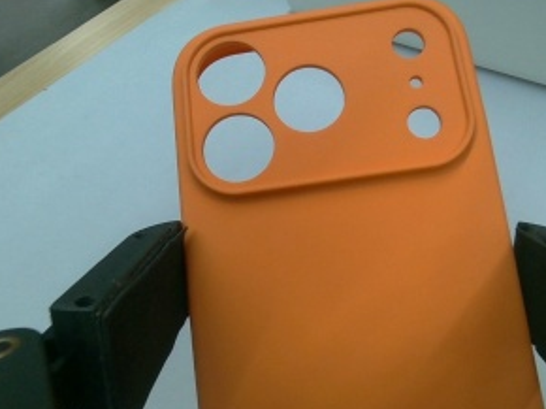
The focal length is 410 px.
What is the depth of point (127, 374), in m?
0.07
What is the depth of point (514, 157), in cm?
24.3
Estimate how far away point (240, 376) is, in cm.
8.4
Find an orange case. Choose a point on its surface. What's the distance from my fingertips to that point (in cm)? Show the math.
Where the fingertips would meet: at (338, 247), depth ≈ 11.4 cm
Orange case: at (362, 342), depth ≈ 8.3 cm
Forward = object depth − fingertip depth = 8.3 − 11.4 = -3.1 cm
Right of the fingertips ≈ 0.2 cm
Down from the fingertips ≈ 1.7 cm
Total distance = √(forward² + right² + down²) = √((-3.1)² + 0.2² + 1.7²) = 3.5 cm
